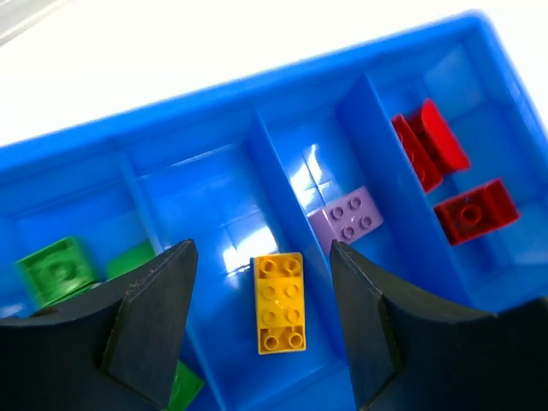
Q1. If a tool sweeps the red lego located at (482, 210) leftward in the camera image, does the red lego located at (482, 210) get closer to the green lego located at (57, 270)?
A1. yes

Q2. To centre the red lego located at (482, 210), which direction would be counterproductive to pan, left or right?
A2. left

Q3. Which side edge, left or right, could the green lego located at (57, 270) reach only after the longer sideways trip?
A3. right

